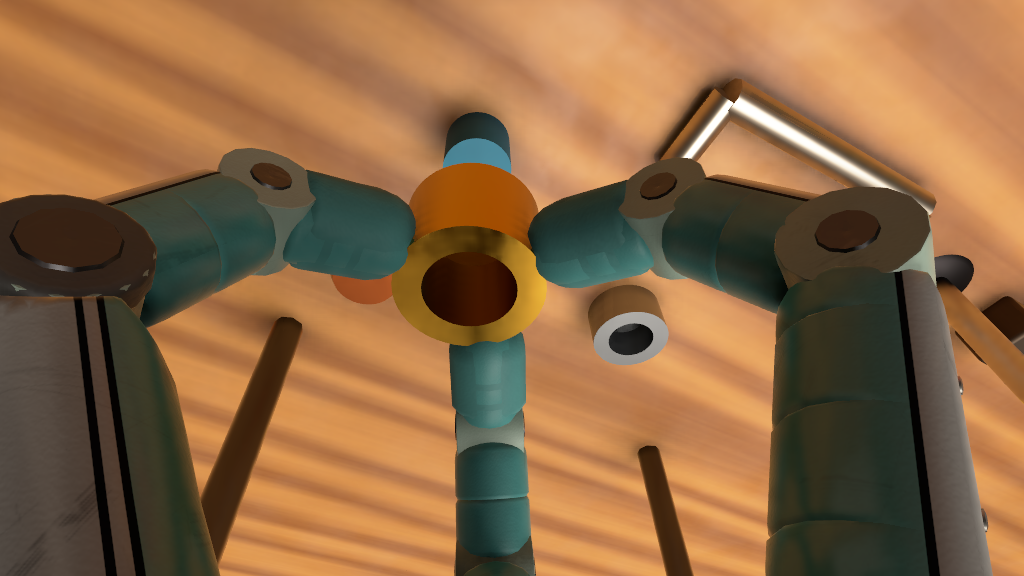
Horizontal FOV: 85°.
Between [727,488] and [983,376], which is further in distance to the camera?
[727,488]

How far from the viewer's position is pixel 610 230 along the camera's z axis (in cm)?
10.2

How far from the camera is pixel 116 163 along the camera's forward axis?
0.823 ft

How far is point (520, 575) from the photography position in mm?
121

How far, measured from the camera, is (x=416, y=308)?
12.0 centimetres

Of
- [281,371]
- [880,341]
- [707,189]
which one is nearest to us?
[880,341]

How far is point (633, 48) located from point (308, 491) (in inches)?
14.86

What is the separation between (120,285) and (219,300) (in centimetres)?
26.2

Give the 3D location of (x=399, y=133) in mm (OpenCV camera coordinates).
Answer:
(-49, -68, 247)

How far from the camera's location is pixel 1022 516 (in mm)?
490

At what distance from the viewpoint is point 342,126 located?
24.4cm

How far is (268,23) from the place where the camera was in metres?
0.217

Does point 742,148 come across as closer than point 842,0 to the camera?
No

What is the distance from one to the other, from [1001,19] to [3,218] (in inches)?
12.44

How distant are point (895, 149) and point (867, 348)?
0.830 ft

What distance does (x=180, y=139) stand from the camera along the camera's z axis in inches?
9.64

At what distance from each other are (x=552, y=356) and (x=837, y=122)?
189 mm

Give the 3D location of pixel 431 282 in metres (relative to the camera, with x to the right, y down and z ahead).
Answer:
(-0.018, -0.001, 0.126)

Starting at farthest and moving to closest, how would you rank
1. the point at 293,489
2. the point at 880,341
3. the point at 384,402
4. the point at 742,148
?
1. the point at 293,489
2. the point at 384,402
3. the point at 742,148
4. the point at 880,341

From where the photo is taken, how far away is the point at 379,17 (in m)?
0.217

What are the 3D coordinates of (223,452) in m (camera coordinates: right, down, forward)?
(-0.126, 0.072, 0.246)

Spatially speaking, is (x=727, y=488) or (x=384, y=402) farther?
(x=727, y=488)

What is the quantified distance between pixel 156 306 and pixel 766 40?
0.236m
